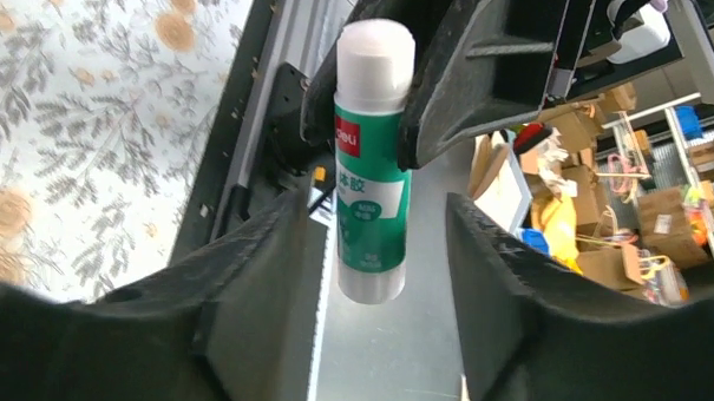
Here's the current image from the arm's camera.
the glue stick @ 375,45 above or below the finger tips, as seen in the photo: above
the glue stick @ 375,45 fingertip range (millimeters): 57
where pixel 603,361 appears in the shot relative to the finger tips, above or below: below
